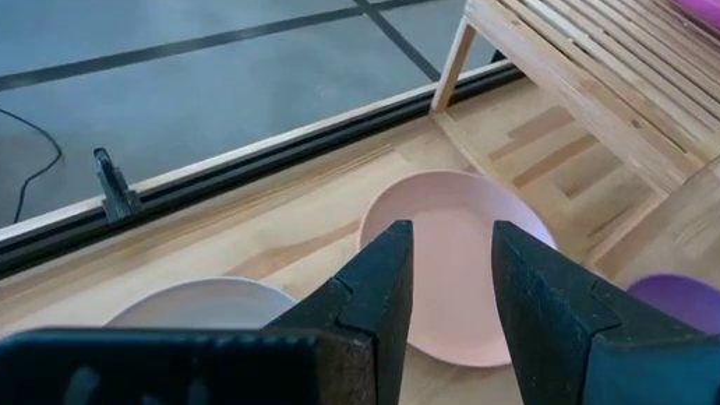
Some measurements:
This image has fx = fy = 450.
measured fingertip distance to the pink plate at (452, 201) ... 38 centimeters
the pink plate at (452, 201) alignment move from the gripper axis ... right by 3 centimeters, down by 15 centimeters
